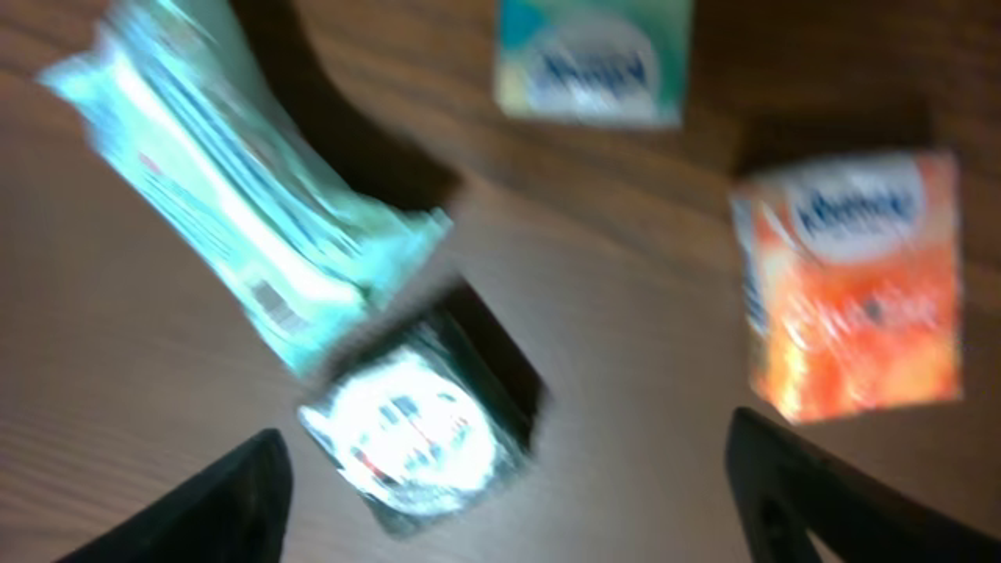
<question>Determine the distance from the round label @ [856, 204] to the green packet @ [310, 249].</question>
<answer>The distance from the round label @ [856, 204] to the green packet @ [310, 249] is 15.5 centimetres.</answer>
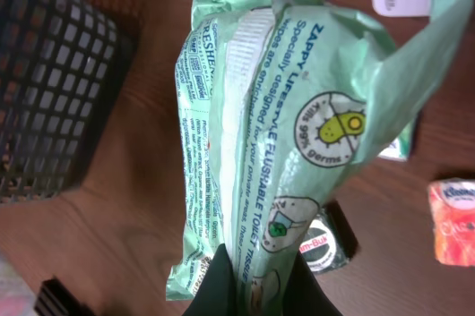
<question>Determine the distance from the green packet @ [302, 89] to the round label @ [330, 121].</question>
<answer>The distance from the green packet @ [302, 89] to the round label @ [330, 121] is 0.9 centimetres.</answer>
